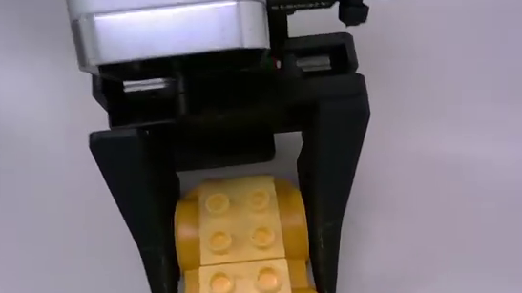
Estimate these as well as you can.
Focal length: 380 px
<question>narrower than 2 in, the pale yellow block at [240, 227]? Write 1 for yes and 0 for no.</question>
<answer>1</answer>
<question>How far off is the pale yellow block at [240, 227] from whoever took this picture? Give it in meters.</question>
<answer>approximately 0.141 m</answer>
